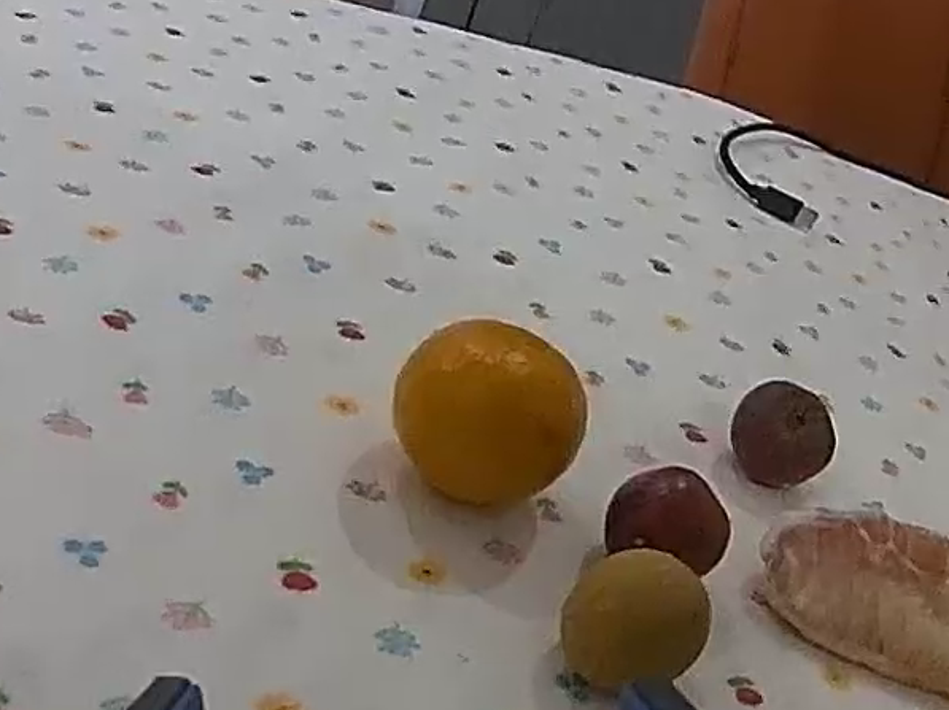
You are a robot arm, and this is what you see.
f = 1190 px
Operator: Should a gripper that must stay clear of the big orange at (487, 397) avoid moving right from the yellow-green round fruit at (636, 620), as seen by the camera?
Robot: no
Operator: Once the image is turned upside down by a half-turn rotation, is the big orange at (487, 397) on the right or left of the dark fruit at (671, 512)?
Robot: right
